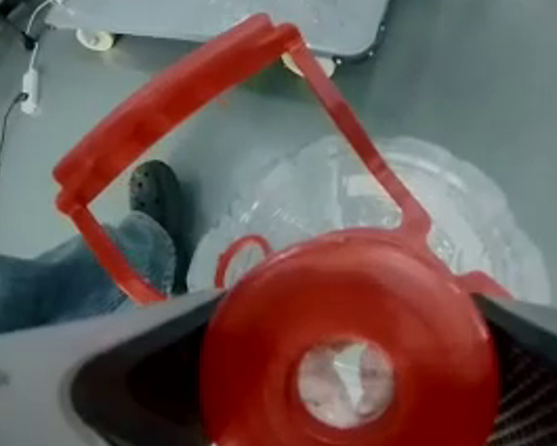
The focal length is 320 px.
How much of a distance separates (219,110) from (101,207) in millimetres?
404

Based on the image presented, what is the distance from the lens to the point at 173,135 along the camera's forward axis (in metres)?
0.801

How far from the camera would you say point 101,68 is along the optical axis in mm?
959

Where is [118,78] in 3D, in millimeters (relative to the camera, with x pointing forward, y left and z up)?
(917, 523, 421)

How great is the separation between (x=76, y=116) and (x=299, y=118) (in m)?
0.755

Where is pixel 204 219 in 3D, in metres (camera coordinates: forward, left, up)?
(0.731, 0.164, 0.005)

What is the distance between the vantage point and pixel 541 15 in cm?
53.6

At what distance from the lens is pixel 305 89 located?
27.74 inches

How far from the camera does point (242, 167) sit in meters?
0.724

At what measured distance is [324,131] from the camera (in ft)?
2.206

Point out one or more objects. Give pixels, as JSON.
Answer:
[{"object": "red cap", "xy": [345, 373]}, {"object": "raised red carry handle", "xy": [179, 95]}]

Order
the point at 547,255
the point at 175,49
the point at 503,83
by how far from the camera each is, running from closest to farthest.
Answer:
the point at 547,255 → the point at 503,83 → the point at 175,49

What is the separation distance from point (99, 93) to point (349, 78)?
0.792 m

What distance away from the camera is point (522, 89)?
544 millimetres

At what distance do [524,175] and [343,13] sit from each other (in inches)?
19.85

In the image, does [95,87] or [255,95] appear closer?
[255,95]

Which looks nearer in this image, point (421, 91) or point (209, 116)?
point (421, 91)

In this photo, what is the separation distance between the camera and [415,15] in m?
0.652
